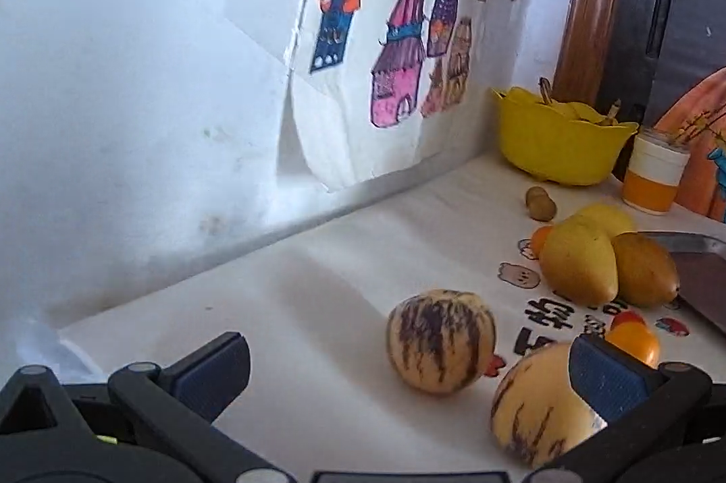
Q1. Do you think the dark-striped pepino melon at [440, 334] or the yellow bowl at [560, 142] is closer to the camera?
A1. the dark-striped pepino melon

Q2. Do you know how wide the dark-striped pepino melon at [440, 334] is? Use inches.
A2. around 1.8 inches

